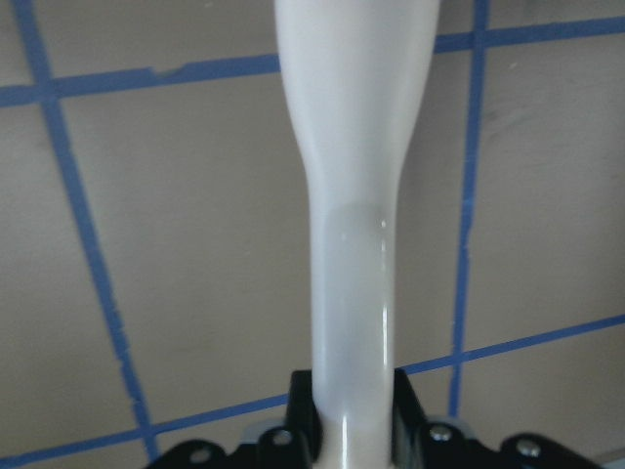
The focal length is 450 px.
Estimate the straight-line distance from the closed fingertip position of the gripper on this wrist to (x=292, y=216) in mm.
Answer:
152

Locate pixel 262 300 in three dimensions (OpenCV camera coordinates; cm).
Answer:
(-3.9, 4.8, 31.1)

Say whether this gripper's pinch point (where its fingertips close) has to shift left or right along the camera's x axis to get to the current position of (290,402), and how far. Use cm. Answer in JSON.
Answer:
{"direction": "left", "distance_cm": 1.9}

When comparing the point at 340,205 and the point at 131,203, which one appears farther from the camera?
the point at 131,203

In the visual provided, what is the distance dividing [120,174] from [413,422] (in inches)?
8.39

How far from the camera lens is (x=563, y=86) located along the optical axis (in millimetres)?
297

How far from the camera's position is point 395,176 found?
4.83 inches

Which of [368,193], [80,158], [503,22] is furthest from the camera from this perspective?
[503,22]

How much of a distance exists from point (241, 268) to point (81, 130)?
0.124 meters

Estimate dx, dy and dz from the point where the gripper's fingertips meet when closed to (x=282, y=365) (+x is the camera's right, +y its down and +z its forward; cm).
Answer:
(-3.7, 4.0, 17.7)

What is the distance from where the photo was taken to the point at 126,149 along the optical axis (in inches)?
10.04

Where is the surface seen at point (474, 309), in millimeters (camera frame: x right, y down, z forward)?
(122, 61, 355)

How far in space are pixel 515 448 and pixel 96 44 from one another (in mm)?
252

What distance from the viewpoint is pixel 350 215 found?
0.389 ft

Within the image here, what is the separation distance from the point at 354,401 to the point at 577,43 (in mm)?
281

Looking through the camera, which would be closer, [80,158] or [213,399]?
[80,158]

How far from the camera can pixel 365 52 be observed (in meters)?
0.108

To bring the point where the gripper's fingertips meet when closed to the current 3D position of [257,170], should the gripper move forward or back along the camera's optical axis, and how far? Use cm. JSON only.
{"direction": "forward", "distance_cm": 11.6}

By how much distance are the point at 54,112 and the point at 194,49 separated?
82mm

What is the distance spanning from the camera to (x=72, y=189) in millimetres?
257

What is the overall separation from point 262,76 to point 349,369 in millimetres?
186

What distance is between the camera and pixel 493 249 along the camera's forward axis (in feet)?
1.103

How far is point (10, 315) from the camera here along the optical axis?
0.277m

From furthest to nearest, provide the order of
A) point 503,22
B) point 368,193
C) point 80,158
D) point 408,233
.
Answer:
point 408,233, point 503,22, point 80,158, point 368,193

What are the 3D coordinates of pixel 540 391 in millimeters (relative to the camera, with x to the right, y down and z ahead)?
(202, 145, 409)

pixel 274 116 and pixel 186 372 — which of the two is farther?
pixel 186 372

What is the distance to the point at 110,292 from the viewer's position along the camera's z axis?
286mm
